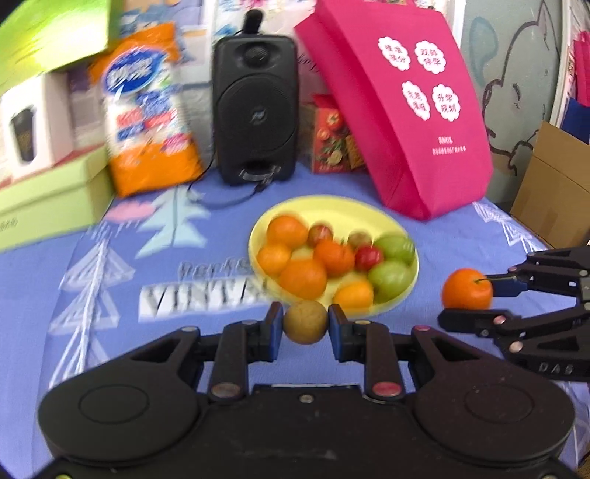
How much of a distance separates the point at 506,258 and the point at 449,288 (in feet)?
0.774

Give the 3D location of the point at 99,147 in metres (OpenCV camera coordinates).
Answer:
(-0.315, -0.148, 0.317)

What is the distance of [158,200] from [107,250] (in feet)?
0.382

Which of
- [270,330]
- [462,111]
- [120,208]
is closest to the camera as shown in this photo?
[270,330]

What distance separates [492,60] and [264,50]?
0.723 m

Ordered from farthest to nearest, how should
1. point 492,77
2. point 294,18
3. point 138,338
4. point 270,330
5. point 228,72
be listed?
point 492,77 → point 294,18 → point 228,72 → point 138,338 → point 270,330

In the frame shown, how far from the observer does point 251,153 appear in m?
0.379

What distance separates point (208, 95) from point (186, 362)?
472 mm

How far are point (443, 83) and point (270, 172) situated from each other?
1.207 feet

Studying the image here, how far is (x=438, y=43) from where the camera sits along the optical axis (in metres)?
0.388

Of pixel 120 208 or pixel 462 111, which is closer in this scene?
pixel 120 208

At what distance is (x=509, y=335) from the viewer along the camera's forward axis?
0.123 m

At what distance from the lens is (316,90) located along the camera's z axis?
1.521 feet

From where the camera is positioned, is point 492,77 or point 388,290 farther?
point 492,77

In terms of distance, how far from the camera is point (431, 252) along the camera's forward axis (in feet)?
1.057

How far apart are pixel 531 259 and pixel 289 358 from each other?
22.1cm

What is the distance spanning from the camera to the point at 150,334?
19.6 centimetres

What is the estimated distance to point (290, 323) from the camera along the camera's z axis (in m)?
0.142

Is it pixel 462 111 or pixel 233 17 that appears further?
pixel 462 111

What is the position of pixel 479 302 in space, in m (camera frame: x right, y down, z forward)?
(0.120, 0.040, 0.159)

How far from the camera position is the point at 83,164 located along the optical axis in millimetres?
252

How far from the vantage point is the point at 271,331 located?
0.107m

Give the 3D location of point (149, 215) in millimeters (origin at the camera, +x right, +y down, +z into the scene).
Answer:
(-209, -39, 330)
